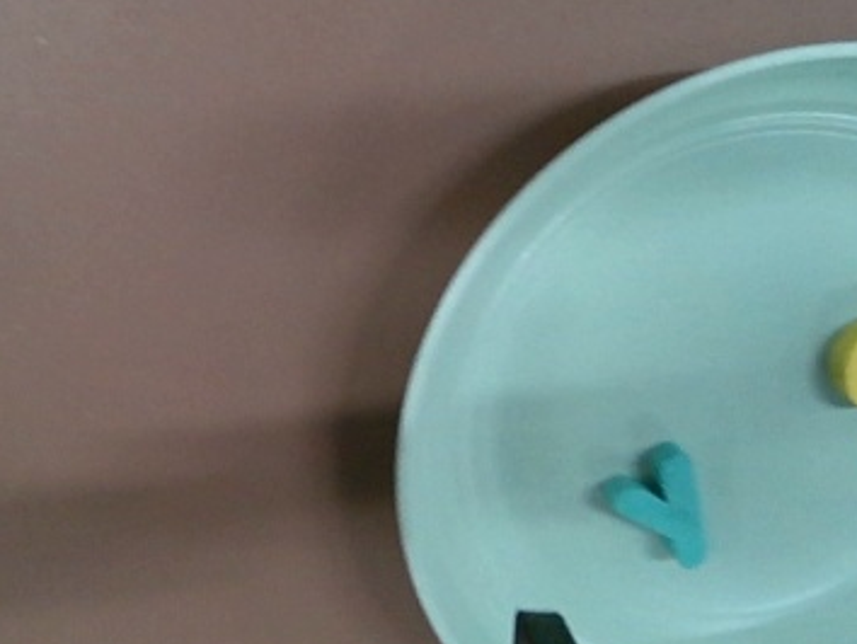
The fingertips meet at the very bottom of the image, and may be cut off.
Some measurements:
### side-to-side offset of the plate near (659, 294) from fingertips
A: right 10.0 centimeters B: left 10.0 centimeters
A: right 10.0 centimeters

### Please report the up or down distance, in the wrist camera image, between the gripper's pointing line and the plate.
A: up 5.0 centimeters B: down 5.0 centimeters
A: up 5.0 centimeters

### The plate — how far ahead of the fingertips along the approach axis?
A: 7.8 centimeters B: 12.7 centimeters
A: 7.8 centimeters

